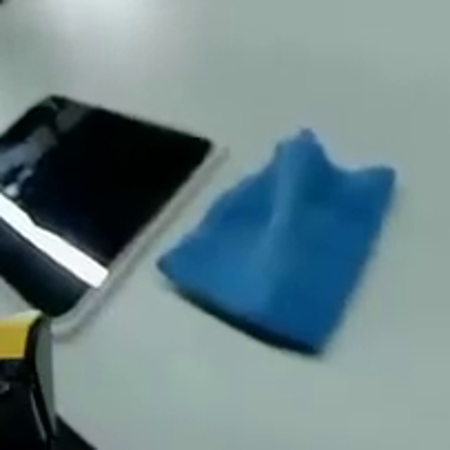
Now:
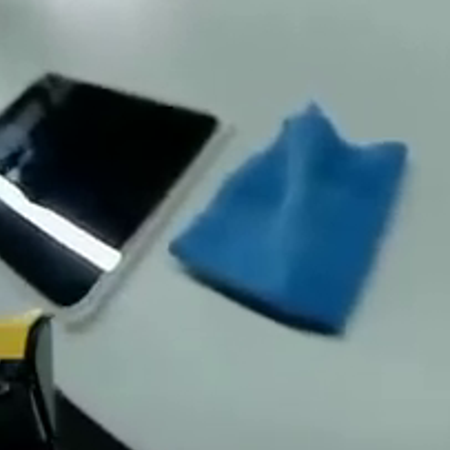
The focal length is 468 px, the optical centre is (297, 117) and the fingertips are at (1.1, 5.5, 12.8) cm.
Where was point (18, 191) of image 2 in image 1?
[15, 207]
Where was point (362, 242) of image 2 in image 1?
[348, 264]
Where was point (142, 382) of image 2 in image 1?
[125, 395]
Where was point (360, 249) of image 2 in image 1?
[346, 270]
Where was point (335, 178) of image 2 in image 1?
[323, 201]
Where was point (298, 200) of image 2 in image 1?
[285, 222]
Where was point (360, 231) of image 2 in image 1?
[347, 253]
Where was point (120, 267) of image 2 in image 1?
[107, 283]
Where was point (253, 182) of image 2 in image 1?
[243, 204]
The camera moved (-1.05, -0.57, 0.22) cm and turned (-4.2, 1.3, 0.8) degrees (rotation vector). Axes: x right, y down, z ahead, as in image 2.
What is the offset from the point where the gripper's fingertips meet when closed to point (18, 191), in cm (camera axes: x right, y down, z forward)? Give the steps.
Match in image 1: (15, 207)
Lens distortion: too large to triangulate
Estimated depth ~ 28.2 cm
Right of the camera ~ -19.4 cm
Down from the camera ~ 5.2 cm
Offset = (right, down, depth) - fingertips = (-19.4, 5.2, 28.2) - (1.1, 5.5, 12.8) = (-20.5, -0.3, 15.4) cm
Between the fingers? no
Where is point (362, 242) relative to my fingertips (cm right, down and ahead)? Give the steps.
Match in image 1: (348, 264)
Lens distortion: small
Without the rotation = (348, 264) rotated by (4.2, -1.3, -0.8) degrees = (338, 226)
Parallax in x = 338 - 362 = -24 px
Pixels from centre = 338 - 297 = 41 px
Depth = (focal length * move right - pixels from centre * move ahead) / parallax = (468 * (-1.05) - 41 * 0.22) / (-24) = (-491.4 - 9.02) / (-24) = -500.42 / (-24) = 20.9 cm
Right of the camera ~ 3.0 cm
Down from the camera ~ 5.7 cm
Offset = (right, down, depth) - fingertips = (3.0, 5.7, 20.9) - (1.1, 5.5, 12.8) = (1.9, 0.2, 8.1) cm
Between the fingers? no
